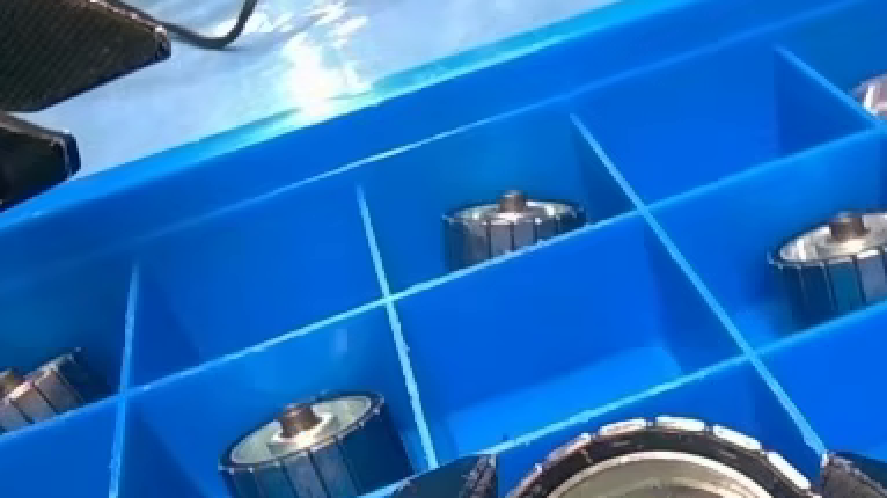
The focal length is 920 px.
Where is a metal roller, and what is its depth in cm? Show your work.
Pixel: (325, 452)
Endpoints: (227, 488), (392, 424)
Apparent size = √((392 − 227)² + (488 − 424)²) = 177 px
Physical size ≈ 3.2 cm
Distance = focal length × physical size / apparent size = 920 × 3.2 / 177 = 16.6 cm
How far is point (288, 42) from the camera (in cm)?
40.2
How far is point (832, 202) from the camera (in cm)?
19.3
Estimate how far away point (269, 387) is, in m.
0.183
